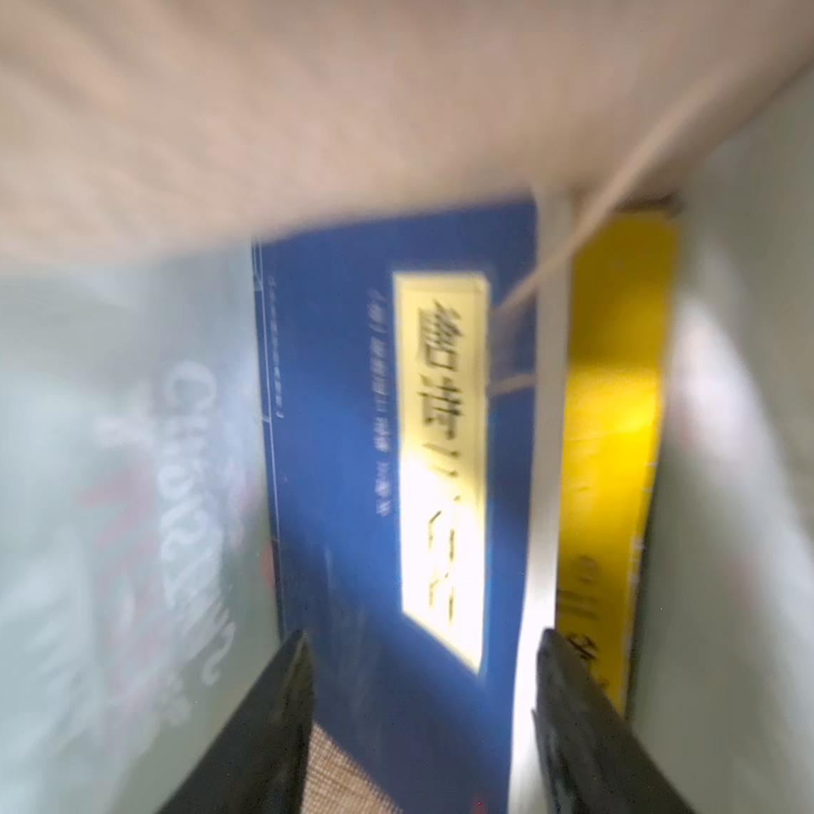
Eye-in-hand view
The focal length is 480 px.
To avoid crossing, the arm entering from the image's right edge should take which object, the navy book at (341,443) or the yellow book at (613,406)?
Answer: the yellow book
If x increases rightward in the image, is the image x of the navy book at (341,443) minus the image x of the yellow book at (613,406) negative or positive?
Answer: negative
